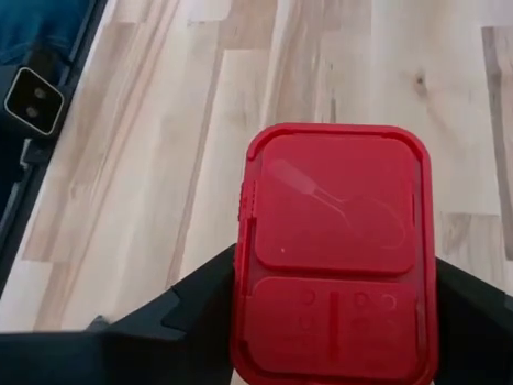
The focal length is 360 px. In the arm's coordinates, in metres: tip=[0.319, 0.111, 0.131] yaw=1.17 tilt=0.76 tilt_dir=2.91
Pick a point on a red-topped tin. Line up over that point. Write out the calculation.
Red-topped tin: pixel (334, 334)
Where the gripper would land: (327, 260)
Error right in the picture ≈ 0.003 m
Error up in the picture ≈ -0.022 m
Picture right, in the arm's axes = (cos(yaw), sin(yaw)) = (cos(1.17), sin(1.17)) = (0.390, 0.921)
Picture up, in the arm's axes = (-sin(yaw), cos(yaw)) = (-0.921, 0.390)
Move = error right × picture right + error up × picture up = 0.003 × (0.390, 0.921) + (-0.022) × (-0.921, 0.390) = (0.021, -0.006) m
New position = tip + move = (0.319, 0.111) + (0.021, -0.006) = (0.340, 0.105) m
Distance to move = √(0.021² + (-0.006)²) = 0.022 m
Lined up before the move (within 0.02 m)? 0.022 ≥ 0.02, so no
